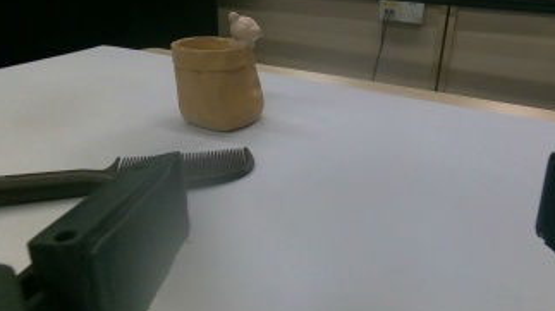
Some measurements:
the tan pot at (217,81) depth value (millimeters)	337
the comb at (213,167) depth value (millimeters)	288
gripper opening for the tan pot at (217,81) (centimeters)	7.5
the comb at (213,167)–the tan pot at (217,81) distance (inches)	3.5
